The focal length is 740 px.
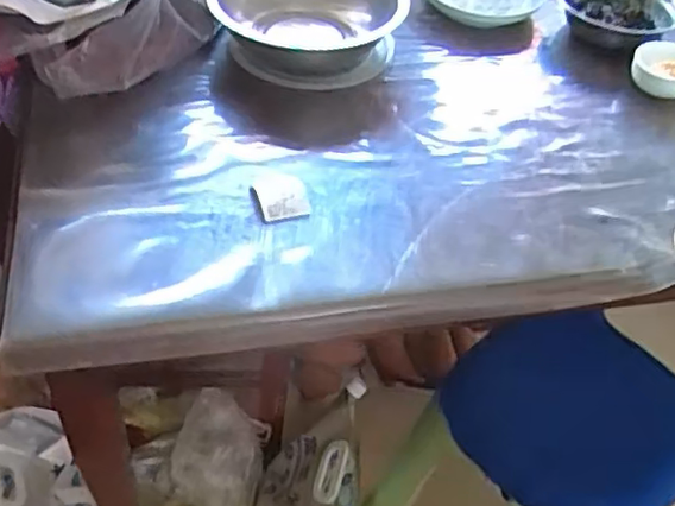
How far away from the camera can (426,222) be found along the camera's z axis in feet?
2.816

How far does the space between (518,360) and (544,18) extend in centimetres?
51.3

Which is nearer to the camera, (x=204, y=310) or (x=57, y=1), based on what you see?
(x=204, y=310)

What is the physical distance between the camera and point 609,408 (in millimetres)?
1069

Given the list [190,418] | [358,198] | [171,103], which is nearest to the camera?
[358,198]

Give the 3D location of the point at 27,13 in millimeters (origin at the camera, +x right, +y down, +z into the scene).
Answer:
(-398, -308, 912)

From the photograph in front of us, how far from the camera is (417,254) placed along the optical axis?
32.46 inches

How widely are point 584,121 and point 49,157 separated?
0.718 m

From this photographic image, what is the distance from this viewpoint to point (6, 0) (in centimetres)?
88.5

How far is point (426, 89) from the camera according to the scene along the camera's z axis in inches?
41.35

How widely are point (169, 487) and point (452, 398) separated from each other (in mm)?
567

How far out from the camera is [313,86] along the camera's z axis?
1.056 meters

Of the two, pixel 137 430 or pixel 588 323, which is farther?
pixel 137 430

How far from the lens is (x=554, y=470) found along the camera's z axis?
40.68 inches

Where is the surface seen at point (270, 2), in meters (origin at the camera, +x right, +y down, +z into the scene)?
(-0.104, -0.384, 1.126)

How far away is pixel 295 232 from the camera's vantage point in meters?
0.835

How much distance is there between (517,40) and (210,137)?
19.57 inches

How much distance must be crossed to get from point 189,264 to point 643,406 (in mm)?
665

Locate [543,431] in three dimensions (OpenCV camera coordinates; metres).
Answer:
(0.279, 0.244, 1.066)

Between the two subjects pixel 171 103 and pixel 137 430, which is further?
pixel 137 430

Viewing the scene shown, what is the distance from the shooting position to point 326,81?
1039 millimetres

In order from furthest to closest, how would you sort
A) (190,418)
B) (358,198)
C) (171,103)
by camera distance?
(190,418)
(171,103)
(358,198)

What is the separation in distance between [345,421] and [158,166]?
0.619 meters
